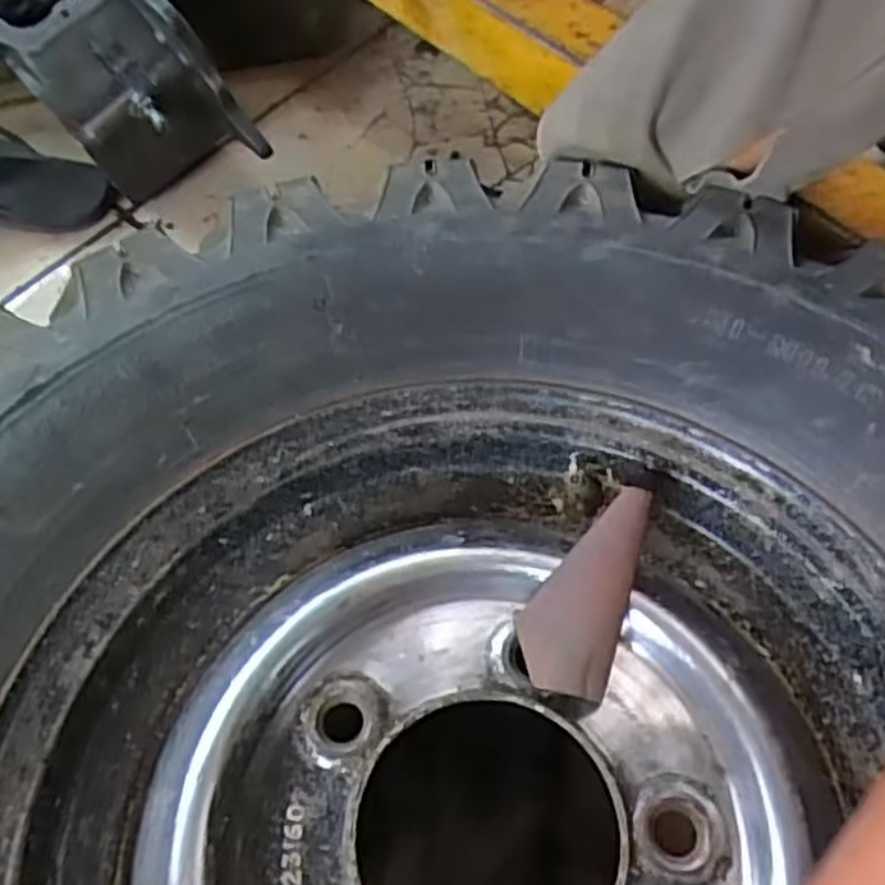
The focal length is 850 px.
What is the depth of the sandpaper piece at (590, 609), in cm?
41.6
